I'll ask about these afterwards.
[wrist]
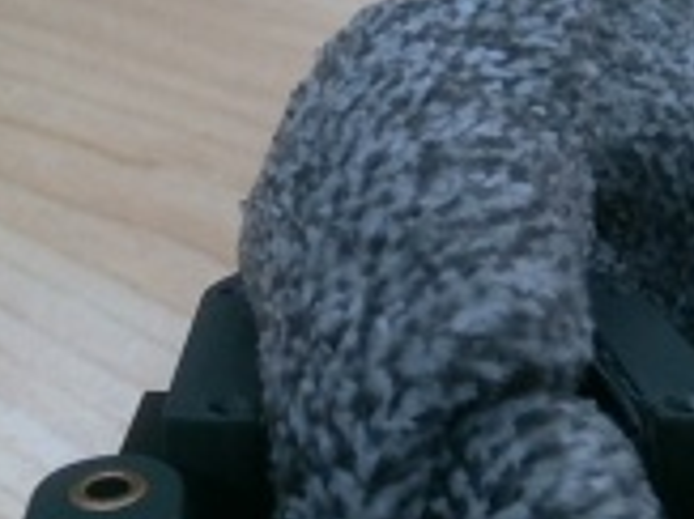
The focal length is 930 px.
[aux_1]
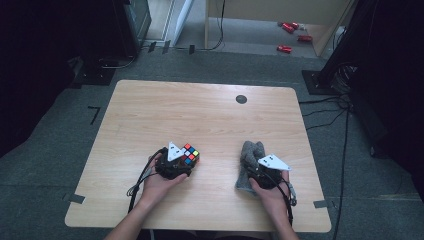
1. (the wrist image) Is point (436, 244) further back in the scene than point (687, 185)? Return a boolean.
false
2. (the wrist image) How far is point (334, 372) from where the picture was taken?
7.1 cm
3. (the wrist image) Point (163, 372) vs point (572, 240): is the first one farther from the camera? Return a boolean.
true
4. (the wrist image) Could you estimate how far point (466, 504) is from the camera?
6.4 cm
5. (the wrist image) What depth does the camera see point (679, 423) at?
7.1 cm
